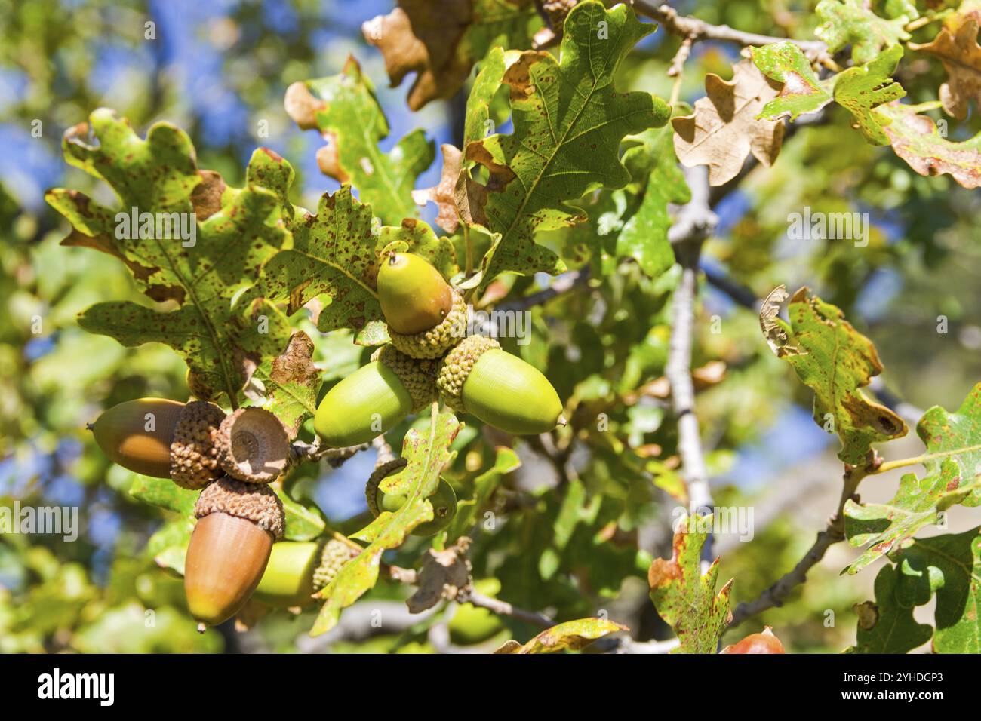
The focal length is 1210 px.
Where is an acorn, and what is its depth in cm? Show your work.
Pixel: (229, 547)
Edges: (202, 630), (251, 485)
Size in pixels = √((251 - 202)² + (630 - 485)²) = 153 px
Actual size ≈ 3.1 cm
Distance = focal length · actual size / size in pixels = 1210 · 3.1 / 153 = 24.5 cm
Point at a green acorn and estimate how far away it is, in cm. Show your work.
Pixel: (499, 388)
Edges: (442, 359), (564, 423)
Size in pixels = √((564 - 442)² + (423 - 359)²) = 138 px
Actual size ≈ 2.9 cm
Distance = focal length · actual size / size in pixels = 1210 · 2.9 / 138 = 25.4 cm
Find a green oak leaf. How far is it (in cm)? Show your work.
Pixel: (183, 258)
Edges: (95, 111), (254, 364)
Size in pixels = √((254 - 95)² + (364 - 111)²) = 299 px
Actual size ≈ 6.0 cm
Distance = focal length · actual size / size in pixels = 1210 · 6.0 / 299 = 24.3 cm
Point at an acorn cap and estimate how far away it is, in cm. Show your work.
Pixel: (244, 504)
Edges: (201, 492), (284, 515)
Size in pixels = √((284 - 201)² + (515 - 492)²) = 86 px
Actual size ≈ 1.8 cm
Distance = focal length · actual size / size in pixels = 1210 · 1.8 / 86 = 25.3 cm
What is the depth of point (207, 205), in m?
0.24
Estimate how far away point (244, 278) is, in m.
0.25
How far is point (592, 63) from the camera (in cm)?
26.5
